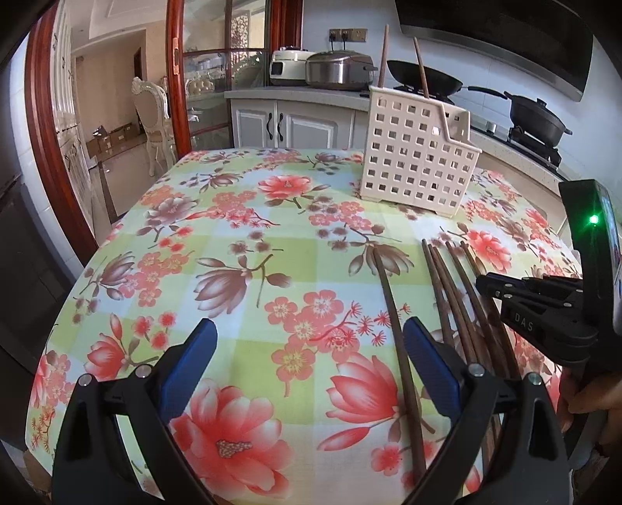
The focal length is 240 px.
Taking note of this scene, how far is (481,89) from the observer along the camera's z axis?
57.1 cm

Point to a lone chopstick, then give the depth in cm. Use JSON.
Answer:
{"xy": [388, 303], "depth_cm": 18.8}

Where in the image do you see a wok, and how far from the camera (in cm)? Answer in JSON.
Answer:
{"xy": [442, 81], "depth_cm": 56.4}

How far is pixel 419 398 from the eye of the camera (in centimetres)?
13.0

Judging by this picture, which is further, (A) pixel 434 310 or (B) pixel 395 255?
(B) pixel 395 255

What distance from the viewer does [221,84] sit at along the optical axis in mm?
1094

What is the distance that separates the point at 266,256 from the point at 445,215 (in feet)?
0.800

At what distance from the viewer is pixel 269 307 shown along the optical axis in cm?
18.3

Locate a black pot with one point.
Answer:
[536, 118]

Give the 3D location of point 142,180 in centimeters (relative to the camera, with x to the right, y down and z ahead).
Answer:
(-181.8, -81.1, 205.0)

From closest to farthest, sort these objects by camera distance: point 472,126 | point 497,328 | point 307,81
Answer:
point 497,328
point 472,126
point 307,81

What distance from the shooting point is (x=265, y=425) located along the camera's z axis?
0.118m

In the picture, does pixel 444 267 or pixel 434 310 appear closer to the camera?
pixel 434 310

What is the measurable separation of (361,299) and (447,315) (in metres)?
0.078

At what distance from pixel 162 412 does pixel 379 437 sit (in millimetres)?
124

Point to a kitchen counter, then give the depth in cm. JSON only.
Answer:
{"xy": [311, 95], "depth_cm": 72.7}

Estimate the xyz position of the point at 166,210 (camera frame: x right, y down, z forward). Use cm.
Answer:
(-19.7, -6.2, 28.4)

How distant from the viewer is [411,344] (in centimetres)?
10.3

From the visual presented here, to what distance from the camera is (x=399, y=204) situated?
30.6 centimetres

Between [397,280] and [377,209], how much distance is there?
0.386 ft

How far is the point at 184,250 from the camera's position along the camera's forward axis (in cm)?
22.7
